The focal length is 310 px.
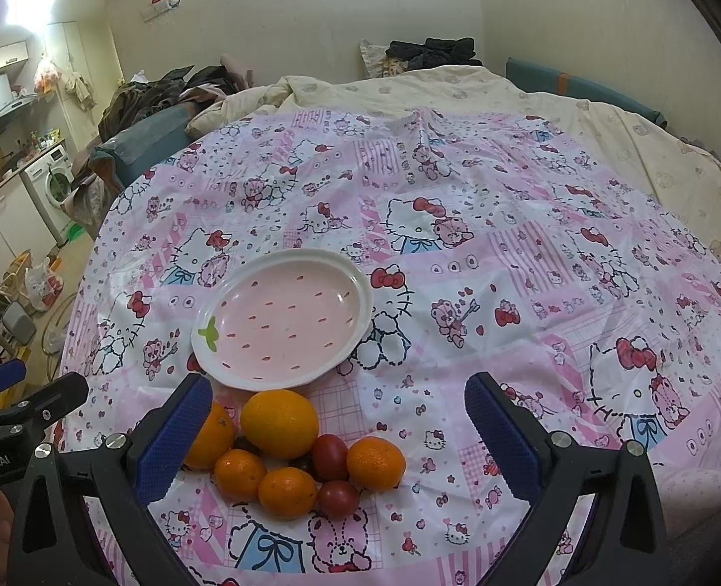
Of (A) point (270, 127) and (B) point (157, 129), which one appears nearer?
(B) point (157, 129)

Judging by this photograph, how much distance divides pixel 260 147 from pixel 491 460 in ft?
2.244

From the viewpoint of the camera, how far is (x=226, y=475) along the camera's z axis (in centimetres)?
18.5

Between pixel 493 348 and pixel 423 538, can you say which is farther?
pixel 493 348

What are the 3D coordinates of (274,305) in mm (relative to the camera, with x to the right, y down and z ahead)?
(-101, 15, 351)

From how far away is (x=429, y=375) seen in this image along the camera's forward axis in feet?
0.877

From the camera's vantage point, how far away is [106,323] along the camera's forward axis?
12.20 inches

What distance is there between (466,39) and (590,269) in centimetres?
149.1

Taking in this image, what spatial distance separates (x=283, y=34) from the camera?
1.094 metres

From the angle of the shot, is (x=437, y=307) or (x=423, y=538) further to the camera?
(x=437, y=307)

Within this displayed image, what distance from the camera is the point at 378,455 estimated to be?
19.5 cm

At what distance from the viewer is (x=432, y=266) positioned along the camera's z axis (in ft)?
1.160

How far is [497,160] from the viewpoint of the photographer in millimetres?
535

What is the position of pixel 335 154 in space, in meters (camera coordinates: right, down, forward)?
(-0.044, -0.261, 0.536)

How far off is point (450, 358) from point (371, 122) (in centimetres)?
70.3

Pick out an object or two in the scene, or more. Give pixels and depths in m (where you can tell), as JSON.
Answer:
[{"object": "pink cloth", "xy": [500, 256], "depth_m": 0.345}, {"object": "pink strawberry-patterned plate", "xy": [359, 276], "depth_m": 0.335}, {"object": "cream duvet", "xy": [600, 122]}]

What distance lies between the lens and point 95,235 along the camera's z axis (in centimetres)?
68.5

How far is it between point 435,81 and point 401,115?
0.461 metres
